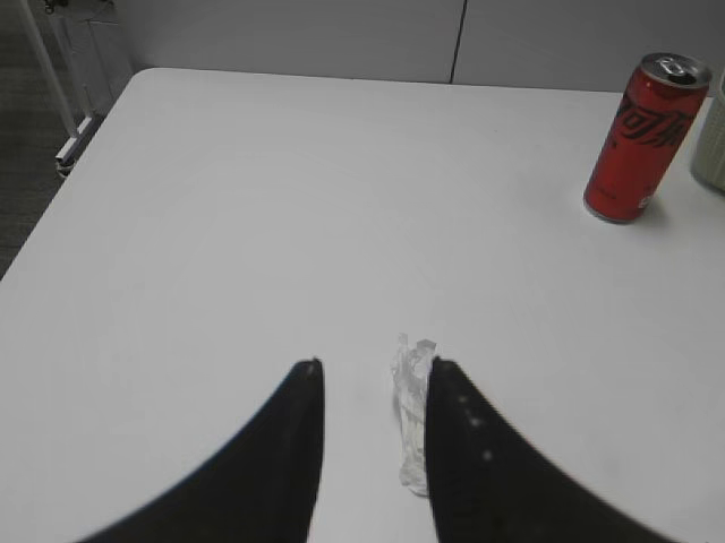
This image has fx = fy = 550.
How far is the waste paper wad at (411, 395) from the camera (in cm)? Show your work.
Real size ≈ 10.5 cm
Edges: (406, 487), (415, 343)
Size in the image = √((415 − 406)² + (487 − 343)²) = 144 px
Distance from the camera = focal length × real size / size in the image = 550 × 10.5 / 144 = 40.1 cm
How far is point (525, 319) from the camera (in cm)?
44.2
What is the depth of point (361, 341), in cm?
41.9
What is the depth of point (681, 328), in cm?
44.5
